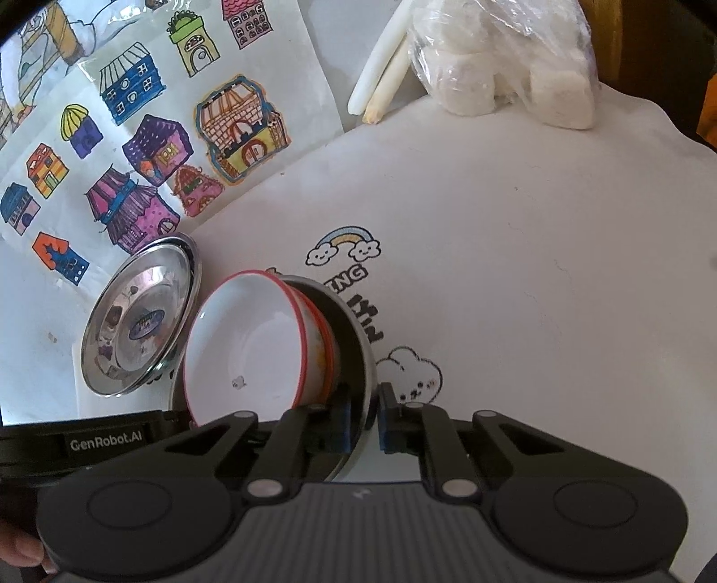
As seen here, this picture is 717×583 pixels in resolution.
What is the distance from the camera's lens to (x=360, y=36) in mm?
259

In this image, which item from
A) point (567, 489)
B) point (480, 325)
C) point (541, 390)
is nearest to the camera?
point (567, 489)

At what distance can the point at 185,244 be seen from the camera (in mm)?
276

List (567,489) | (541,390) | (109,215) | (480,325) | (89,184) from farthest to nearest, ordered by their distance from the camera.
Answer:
(109,215)
(89,184)
(480,325)
(541,390)
(567,489)

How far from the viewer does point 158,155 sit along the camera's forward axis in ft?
0.835

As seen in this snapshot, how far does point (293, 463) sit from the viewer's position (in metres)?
0.065

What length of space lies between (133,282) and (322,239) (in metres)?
0.212

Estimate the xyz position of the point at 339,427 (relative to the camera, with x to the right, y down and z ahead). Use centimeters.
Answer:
(-0.6, 3.6, 9.9)

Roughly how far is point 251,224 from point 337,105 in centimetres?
15.6

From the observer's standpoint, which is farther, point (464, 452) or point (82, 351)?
point (82, 351)

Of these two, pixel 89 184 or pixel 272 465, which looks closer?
pixel 272 465

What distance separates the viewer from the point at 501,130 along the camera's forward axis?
0.891 ft

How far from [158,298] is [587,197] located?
0.390 meters

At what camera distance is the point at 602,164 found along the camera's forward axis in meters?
0.221

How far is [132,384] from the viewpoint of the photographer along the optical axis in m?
0.215

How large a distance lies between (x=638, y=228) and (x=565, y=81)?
5.49 inches

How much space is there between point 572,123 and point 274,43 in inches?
11.45

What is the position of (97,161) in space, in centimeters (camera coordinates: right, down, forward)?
(-24.7, -14.0, 22.1)

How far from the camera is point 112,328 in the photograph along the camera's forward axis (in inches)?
11.03

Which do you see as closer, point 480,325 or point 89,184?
point 480,325

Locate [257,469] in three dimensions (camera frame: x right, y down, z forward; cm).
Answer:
(-2.1, 3.2, 6.1)

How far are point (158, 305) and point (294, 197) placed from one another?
16.6 centimetres

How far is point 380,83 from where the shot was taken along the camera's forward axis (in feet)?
0.964
